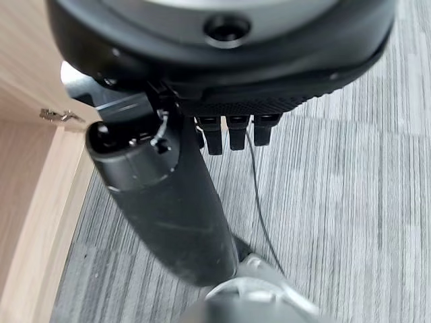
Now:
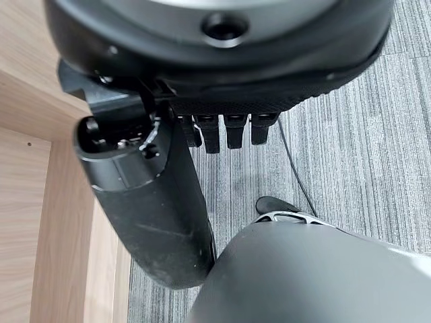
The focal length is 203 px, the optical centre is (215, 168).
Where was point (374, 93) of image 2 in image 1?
[342, 153]
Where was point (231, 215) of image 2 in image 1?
hidden
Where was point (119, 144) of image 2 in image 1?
moved
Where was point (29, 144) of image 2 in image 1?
out of view
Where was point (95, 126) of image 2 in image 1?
on the gripper
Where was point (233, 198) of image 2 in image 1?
hidden
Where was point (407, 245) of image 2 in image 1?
[341, 303]
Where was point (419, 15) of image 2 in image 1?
[398, 91]
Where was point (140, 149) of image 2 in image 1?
moved
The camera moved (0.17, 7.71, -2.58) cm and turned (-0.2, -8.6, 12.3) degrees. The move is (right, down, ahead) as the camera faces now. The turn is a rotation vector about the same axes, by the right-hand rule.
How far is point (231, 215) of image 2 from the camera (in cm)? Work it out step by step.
Same point in image 1: hidden, so can't triangulate
Depth by eye ≈ 62.1 cm
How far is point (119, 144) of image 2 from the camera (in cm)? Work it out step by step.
Same point in image 1: it moved, so can't triangulate
Depth by eye ≈ 6.3 cm
